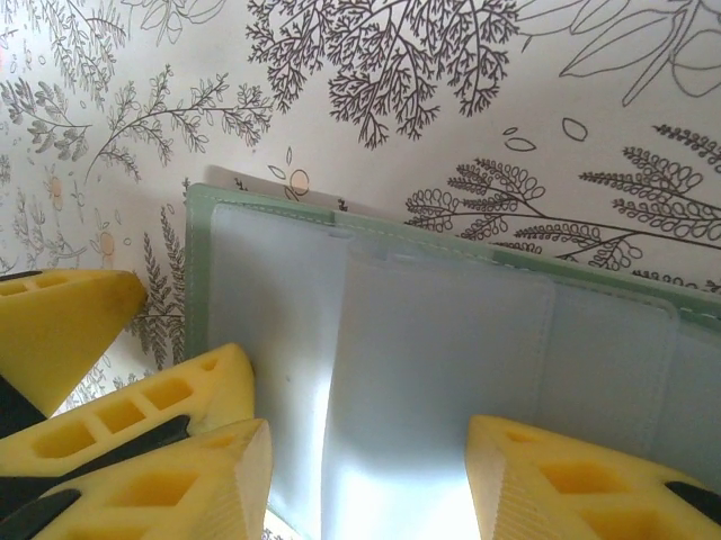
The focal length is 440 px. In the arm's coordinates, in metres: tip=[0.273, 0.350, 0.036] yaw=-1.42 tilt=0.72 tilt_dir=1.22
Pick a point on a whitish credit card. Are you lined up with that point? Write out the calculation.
Whitish credit card: at (451, 349)
Where the gripper would land if it went straight down: (408, 411)
Offset right in the image ~ 0.011 m
Offset up in the image ~ 0.017 m
Image right, in the arm's axes = (cos(yaw), sin(yaw)) = (cos(-1.42), sin(-1.42)) = (0.150, -0.989)
Image up, in the arm's axes = (-sin(yaw), cos(yaw)) = (0.989, 0.150)
Move = offset right * image right + offset up * image up = 0.011 * (0.150, -0.989) + 0.017 * (0.989, 0.150) = (0.018, -0.008) m
Goal = tip + move = (0.273, 0.350) + (0.018, -0.008) = (0.291, 0.342) m
Length of the move = sqrt(0.018**2 + (-0.008)**2) = 0.01970 m
Lined up (within 0.02 m)? 0.01970 < 0.02, so yes
